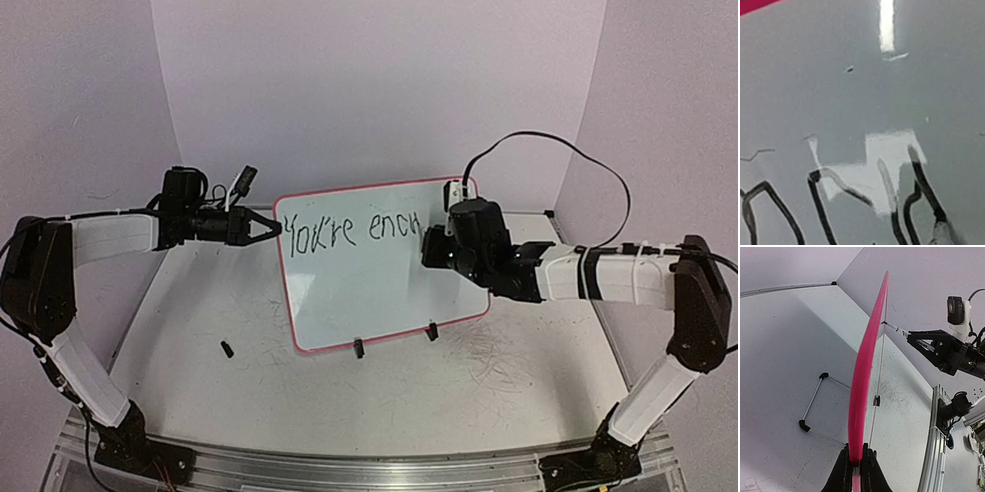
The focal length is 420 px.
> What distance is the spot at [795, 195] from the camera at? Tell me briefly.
Approximately 0.145 metres.
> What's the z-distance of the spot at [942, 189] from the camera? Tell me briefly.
0.130 metres.
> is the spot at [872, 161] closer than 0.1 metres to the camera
No.
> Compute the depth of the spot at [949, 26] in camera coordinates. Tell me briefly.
Depth: 0.123 metres.
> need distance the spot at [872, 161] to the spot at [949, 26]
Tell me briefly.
Straight line: 0.049 metres.
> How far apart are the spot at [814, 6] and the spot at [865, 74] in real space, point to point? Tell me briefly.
About 0.028 metres, straight-line.
